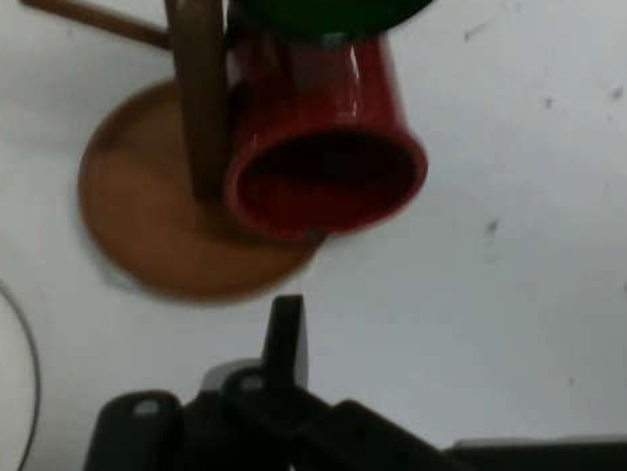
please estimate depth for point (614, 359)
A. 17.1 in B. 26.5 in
A.
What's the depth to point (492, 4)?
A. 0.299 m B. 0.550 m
B.
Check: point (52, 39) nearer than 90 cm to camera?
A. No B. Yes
B.
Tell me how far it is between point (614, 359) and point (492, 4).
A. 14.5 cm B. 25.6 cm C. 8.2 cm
B.
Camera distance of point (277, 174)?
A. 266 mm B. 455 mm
B.
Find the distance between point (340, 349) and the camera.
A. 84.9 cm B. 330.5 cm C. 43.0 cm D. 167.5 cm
C.
